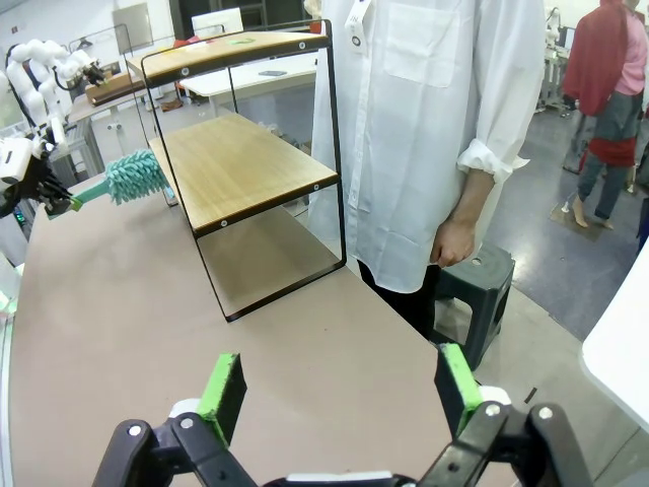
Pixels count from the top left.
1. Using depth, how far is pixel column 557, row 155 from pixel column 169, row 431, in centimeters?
~347.3 cm
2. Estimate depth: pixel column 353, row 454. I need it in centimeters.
~34.5 cm
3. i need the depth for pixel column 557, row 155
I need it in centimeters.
~271.1 cm
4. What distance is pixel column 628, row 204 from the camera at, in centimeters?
~204.9 cm
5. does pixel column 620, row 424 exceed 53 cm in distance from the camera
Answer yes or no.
yes
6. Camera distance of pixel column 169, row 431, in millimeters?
~90 mm
